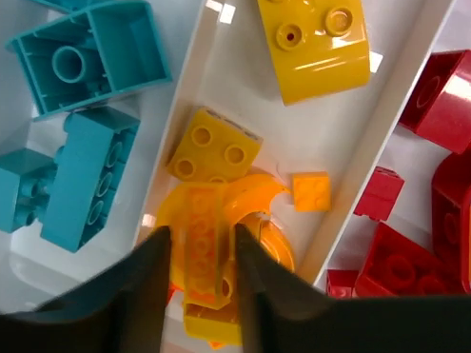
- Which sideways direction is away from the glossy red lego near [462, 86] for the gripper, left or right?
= left
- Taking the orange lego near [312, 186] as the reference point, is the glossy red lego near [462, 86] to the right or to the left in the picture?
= right
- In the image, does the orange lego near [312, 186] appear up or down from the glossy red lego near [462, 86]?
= down
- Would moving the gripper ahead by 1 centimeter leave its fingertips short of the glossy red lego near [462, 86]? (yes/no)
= Yes
